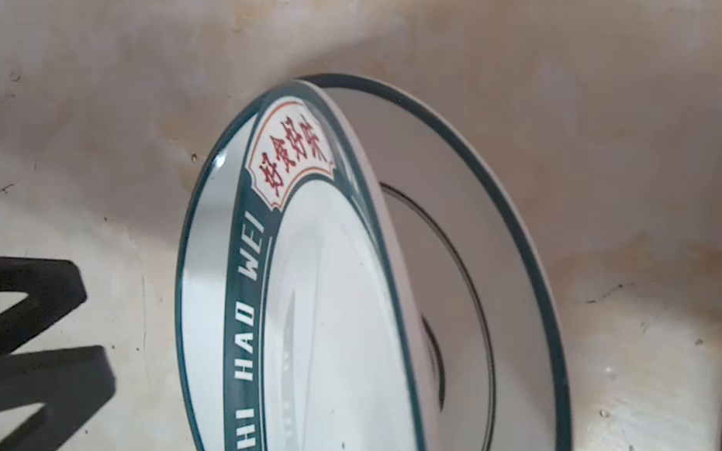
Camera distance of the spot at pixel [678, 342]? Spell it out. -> Six inches
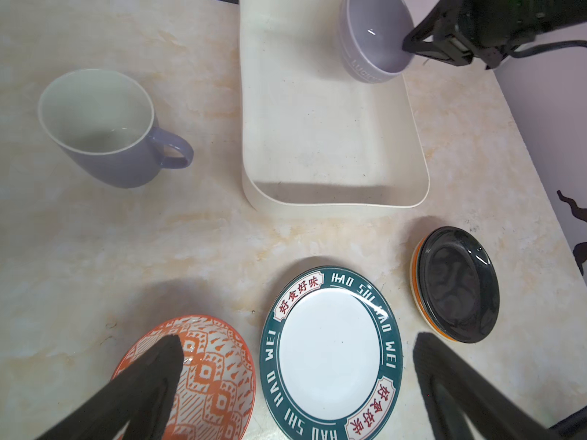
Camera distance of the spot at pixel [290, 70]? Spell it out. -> Sixteen inches
